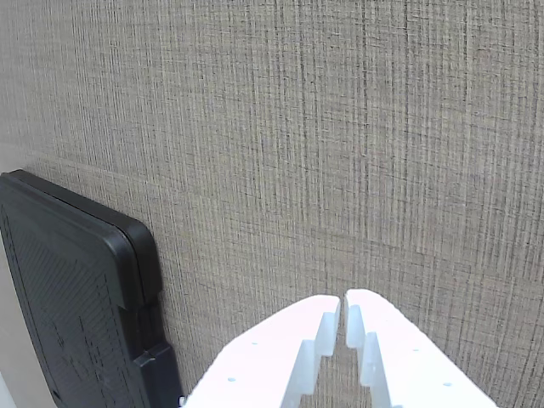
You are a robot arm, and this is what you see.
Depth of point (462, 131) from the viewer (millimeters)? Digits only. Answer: 100
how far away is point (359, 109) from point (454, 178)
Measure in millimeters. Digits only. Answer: 28
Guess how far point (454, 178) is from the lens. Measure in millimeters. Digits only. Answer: 105
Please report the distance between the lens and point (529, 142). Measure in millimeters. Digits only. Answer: 92
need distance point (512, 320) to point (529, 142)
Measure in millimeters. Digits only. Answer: 48
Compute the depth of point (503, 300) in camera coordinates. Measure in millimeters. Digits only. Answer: 108
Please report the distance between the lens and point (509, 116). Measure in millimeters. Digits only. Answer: 93
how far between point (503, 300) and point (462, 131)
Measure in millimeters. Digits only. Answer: 45
